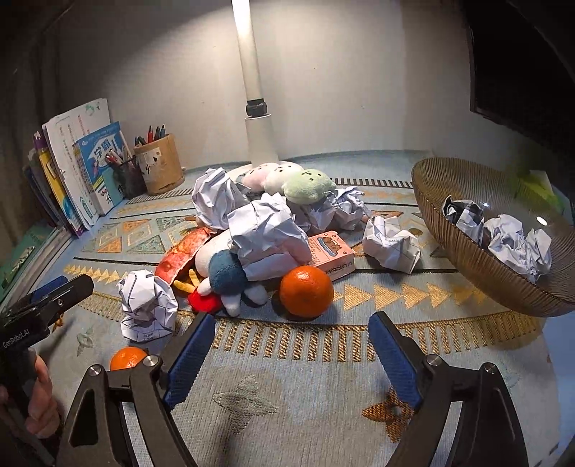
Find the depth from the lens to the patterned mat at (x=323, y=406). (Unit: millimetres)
roughly 114mm
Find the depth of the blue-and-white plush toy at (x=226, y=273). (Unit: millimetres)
roughly 159mm
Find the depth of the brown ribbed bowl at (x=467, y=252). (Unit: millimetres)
roughly 118mm
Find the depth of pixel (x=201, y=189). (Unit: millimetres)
roughly 205mm
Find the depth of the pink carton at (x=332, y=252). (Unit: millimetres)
roughly 190mm
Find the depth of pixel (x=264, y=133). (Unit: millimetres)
roughly 326mm
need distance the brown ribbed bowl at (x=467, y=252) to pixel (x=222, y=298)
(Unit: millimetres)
roughly 186mm
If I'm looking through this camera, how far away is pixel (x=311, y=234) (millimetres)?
roughly 231mm
